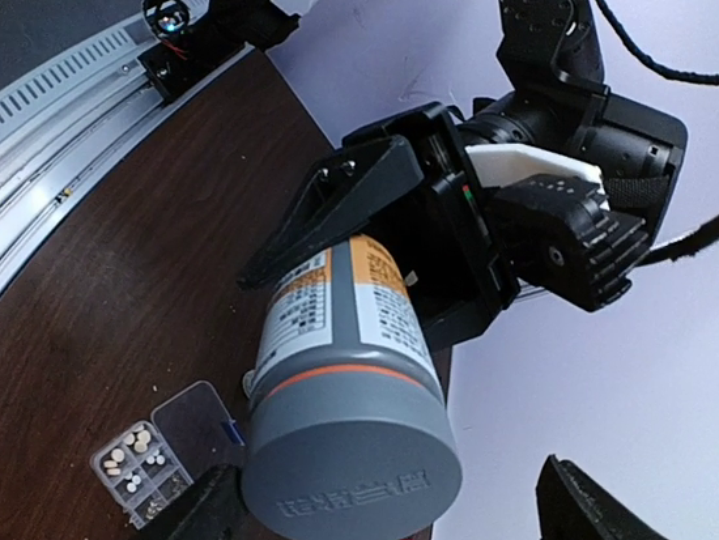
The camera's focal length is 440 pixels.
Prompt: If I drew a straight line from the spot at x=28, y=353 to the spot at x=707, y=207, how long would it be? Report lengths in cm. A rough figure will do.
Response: 107 cm

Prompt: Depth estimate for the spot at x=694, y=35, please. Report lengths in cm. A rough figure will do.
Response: 49 cm

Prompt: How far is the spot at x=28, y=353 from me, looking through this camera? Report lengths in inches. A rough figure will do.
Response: 11 in

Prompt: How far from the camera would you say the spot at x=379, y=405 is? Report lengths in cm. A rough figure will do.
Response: 9 cm

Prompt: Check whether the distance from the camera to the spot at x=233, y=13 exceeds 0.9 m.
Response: No

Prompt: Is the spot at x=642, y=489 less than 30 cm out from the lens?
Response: No

